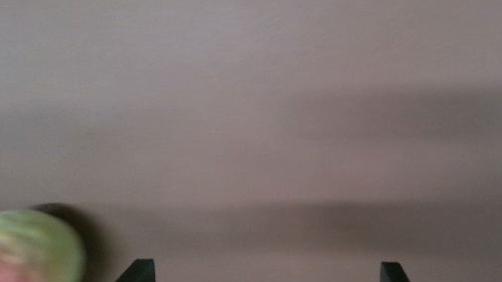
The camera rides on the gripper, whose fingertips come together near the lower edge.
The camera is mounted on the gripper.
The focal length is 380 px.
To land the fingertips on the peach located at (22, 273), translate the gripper 15.2 centimeters left, 3.2 centimeters down and 6.0 centimeters forward.
